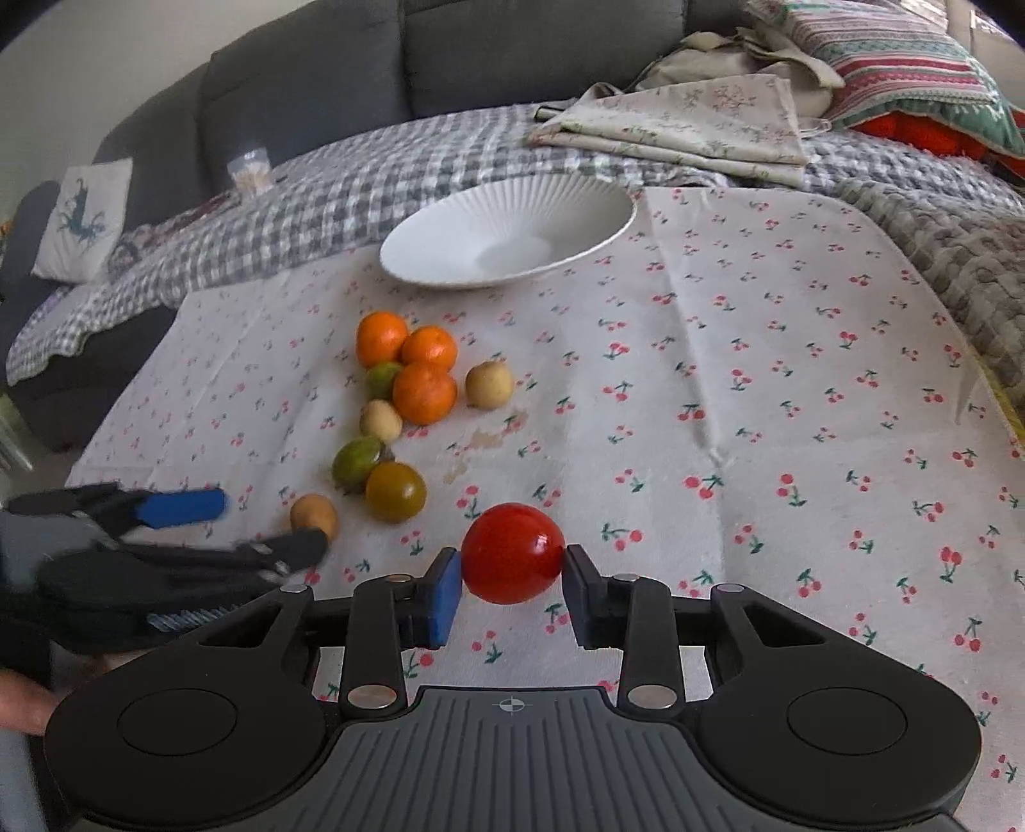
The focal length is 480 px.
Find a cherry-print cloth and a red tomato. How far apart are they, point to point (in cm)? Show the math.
Cherry-print cloth: at (749, 394), depth: about 24.2 cm
Red tomato: at (514, 547), depth: about 13.6 cm
Difference across the image: about 14.2 cm
Depth difference = 24.2 - 13.6 = 10.6 cm
Straight-line distance = sqrt(difference across the image^2 + depth difference^2) = sqrt(14.2^2 + 10.6^2) = 17.7 cm
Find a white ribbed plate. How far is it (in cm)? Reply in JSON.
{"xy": [510, 229], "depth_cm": 41.8}
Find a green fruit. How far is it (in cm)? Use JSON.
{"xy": [357, 457], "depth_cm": 24.2}
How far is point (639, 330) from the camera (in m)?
0.30
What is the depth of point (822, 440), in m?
0.21
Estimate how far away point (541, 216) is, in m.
0.41
